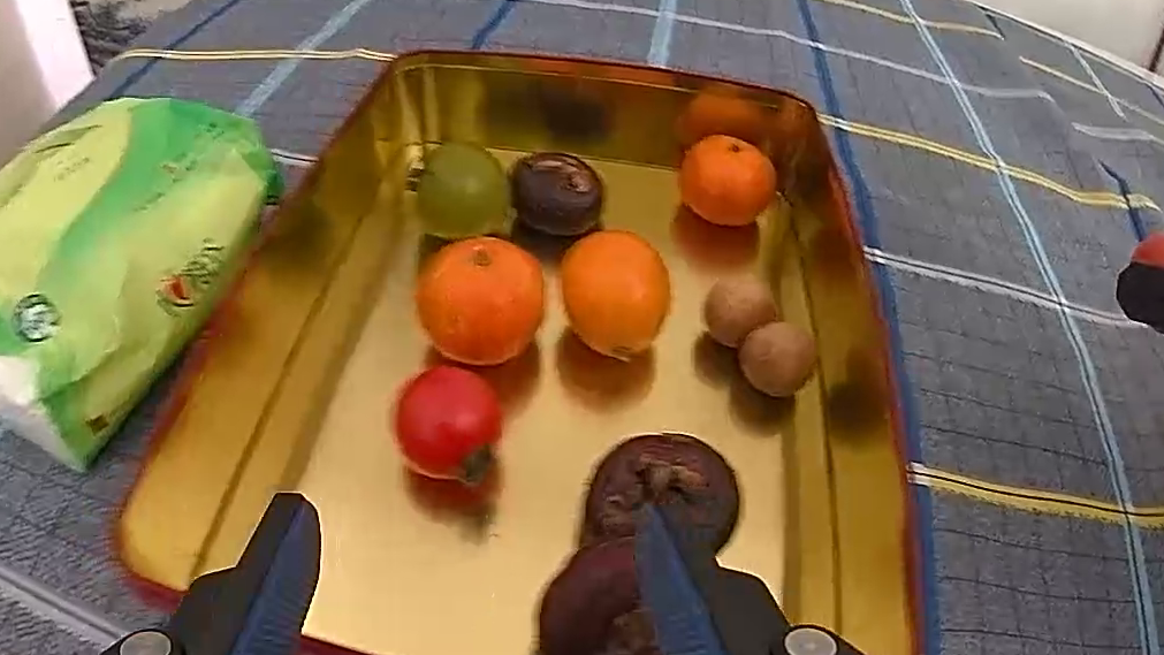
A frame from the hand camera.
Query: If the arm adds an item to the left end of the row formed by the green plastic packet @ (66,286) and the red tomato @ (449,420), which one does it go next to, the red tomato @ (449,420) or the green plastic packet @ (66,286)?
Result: the green plastic packet
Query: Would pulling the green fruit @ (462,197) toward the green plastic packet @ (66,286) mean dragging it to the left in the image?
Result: yes
